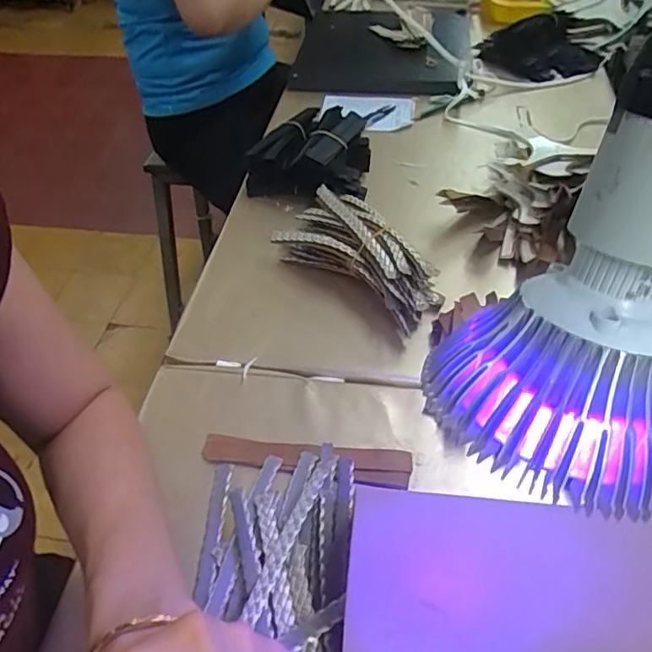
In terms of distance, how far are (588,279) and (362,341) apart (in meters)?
0.384

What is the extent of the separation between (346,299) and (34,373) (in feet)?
1.109

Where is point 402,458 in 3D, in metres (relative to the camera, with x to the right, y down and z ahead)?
(0.062, 0.106, 0.447)

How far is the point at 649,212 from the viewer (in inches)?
5.52

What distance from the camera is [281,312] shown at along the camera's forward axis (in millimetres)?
577

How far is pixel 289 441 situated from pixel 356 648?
19.2 centimetres

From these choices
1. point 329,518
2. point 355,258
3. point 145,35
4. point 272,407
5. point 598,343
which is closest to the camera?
point 598,343

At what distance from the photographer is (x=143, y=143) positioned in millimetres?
2254

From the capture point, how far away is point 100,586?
0.810 ft

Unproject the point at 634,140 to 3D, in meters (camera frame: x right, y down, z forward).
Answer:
(0.077, -0.046, 0.139)

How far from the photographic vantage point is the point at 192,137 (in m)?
1.034

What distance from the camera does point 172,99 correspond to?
97.3cm

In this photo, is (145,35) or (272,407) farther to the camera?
(145,35)

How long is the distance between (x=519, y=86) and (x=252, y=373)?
2.033 feet

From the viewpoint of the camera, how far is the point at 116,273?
1539 millimetres

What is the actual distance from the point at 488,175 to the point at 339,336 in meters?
0.304

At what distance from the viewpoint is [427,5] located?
999 mm

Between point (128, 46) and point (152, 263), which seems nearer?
point (128, 46)

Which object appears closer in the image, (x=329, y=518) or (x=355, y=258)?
(x=329, y=518)

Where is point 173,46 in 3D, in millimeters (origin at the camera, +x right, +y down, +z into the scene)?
(-254, -466, 926)

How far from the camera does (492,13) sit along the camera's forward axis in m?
0.973

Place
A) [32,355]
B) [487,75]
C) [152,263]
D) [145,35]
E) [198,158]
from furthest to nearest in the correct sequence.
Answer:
[152,263], [198,158], [145,35], [487,75], [32,355]

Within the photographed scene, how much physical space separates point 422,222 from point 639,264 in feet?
1.839
